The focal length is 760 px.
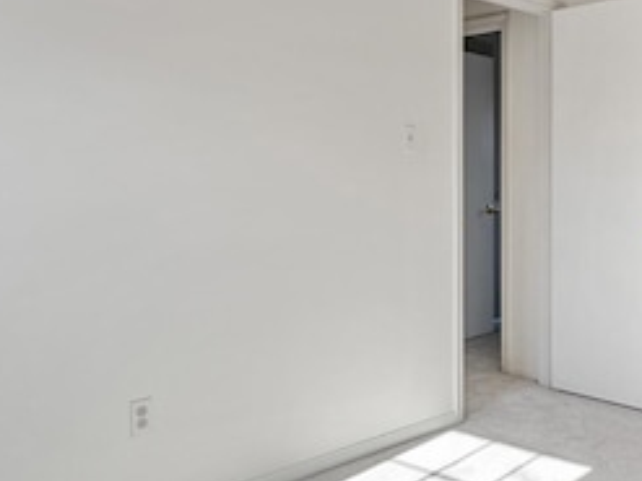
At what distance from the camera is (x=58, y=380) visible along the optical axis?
2617 mm

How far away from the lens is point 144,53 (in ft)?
8.89

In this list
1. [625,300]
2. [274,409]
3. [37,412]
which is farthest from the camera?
[625,300]

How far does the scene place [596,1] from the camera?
4.09m

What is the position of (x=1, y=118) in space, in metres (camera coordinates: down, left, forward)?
(-0.38, 0.92, 2.47)

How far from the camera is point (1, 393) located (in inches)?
99.3

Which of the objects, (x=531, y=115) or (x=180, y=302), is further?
(x=531, y=115)

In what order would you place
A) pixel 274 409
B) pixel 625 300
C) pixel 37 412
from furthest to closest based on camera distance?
pixel 625 300
pixel 274 409
pixel 37 412

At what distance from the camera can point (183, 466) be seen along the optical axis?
9.54 ft

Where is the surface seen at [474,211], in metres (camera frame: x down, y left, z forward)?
(-0.22, -1.20, 5.75)

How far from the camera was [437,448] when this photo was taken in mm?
3479

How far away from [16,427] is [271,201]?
44.4 inches

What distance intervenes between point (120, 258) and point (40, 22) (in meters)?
0.79

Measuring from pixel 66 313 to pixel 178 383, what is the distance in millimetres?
478

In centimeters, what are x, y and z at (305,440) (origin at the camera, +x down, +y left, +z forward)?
(80, 3, 323)

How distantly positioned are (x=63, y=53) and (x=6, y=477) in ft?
4.25

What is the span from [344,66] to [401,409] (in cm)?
158

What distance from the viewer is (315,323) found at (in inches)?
128

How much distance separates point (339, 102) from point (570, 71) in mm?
1563

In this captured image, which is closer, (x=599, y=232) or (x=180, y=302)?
(x=180, y=302)

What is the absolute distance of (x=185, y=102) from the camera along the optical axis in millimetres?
2818

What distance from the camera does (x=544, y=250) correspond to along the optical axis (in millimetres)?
4307

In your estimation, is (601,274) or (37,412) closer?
(37,412)
